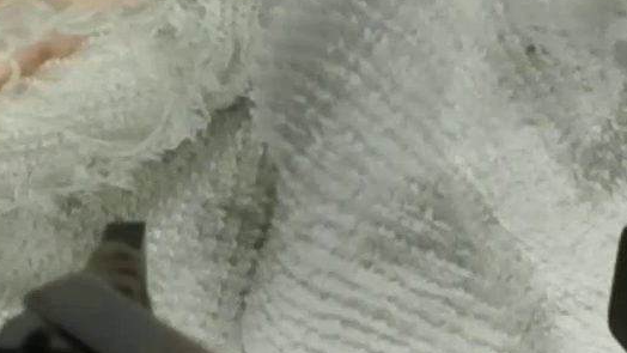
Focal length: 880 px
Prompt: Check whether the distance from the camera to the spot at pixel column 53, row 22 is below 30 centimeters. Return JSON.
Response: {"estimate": true}

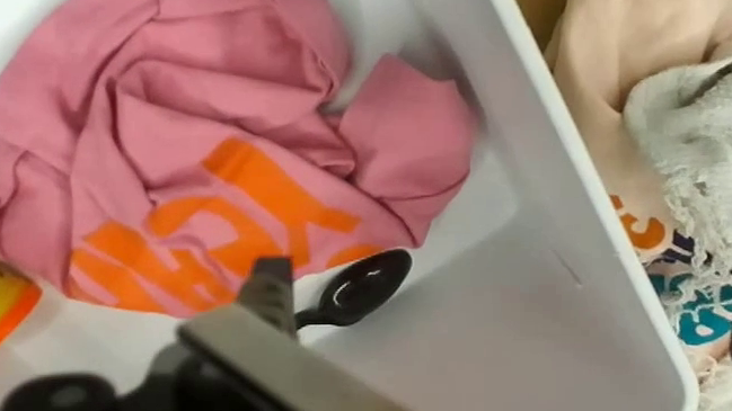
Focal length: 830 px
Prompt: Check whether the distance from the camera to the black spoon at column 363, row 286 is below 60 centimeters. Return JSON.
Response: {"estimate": true}

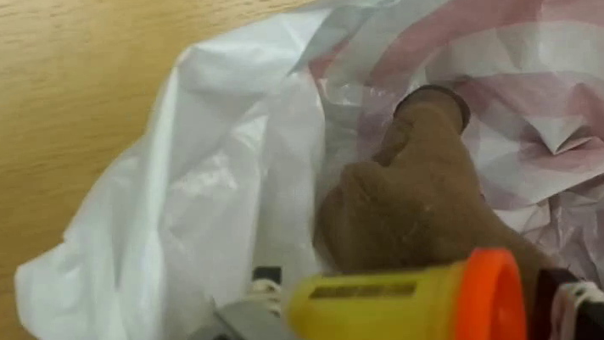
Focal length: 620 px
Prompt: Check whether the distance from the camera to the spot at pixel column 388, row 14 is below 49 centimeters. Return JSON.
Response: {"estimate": true}

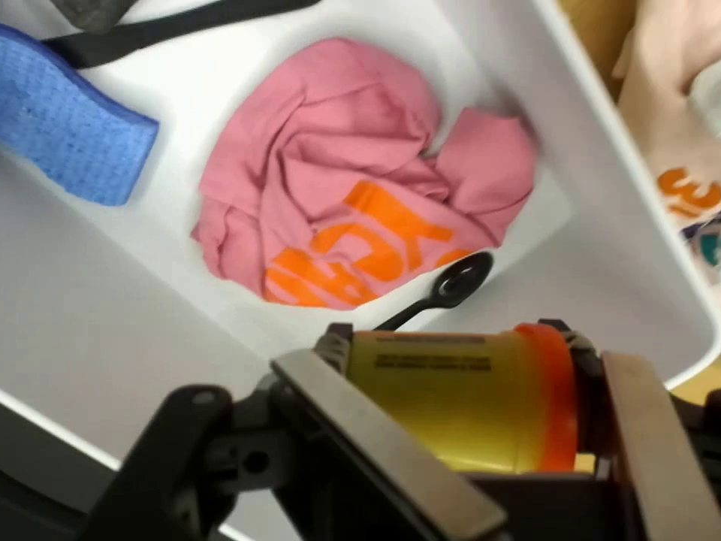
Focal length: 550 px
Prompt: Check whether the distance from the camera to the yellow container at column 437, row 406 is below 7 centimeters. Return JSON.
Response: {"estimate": false}

